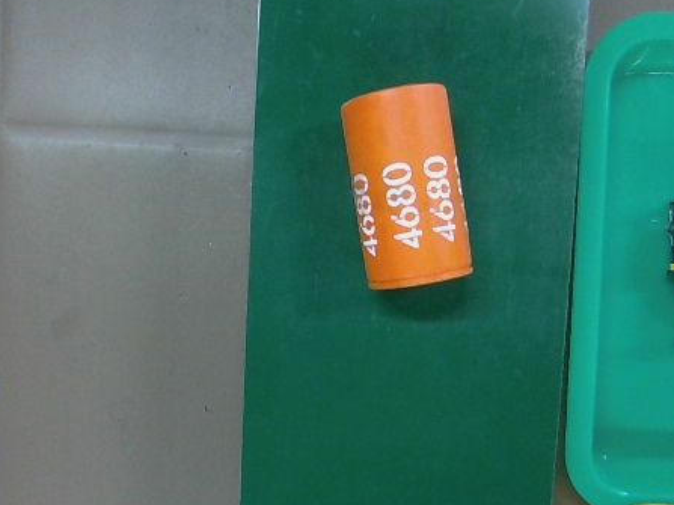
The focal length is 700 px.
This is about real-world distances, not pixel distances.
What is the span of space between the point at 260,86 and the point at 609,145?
0.657 feet

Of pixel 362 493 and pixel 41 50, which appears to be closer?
pixel 362 493

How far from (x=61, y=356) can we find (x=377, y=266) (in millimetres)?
206

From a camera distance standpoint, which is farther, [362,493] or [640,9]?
[640,9]

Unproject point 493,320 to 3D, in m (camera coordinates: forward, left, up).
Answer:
(0.326, -0.072, -0.032)

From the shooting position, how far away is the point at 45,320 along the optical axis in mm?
393

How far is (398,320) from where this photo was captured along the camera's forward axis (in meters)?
0.33

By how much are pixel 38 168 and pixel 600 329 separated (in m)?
0.33

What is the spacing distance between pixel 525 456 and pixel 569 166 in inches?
5.33

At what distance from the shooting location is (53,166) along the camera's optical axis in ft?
1.28

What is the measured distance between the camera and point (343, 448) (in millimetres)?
326

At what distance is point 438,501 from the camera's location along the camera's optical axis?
328 mm

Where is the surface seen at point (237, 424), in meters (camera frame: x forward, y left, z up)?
(0.395, 0.057, -0.099)

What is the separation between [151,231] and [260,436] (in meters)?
0.14

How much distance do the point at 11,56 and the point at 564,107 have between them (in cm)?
29.7

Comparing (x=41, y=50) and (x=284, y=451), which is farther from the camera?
(x=41, y=50)

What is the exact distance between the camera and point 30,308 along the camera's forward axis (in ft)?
1.29

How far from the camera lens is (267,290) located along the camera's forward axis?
322 mm

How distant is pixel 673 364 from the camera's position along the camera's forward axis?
399 mm

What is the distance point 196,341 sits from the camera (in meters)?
0.39

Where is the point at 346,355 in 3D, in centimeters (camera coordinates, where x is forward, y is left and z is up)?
(32.4, -0.4, -4.8)
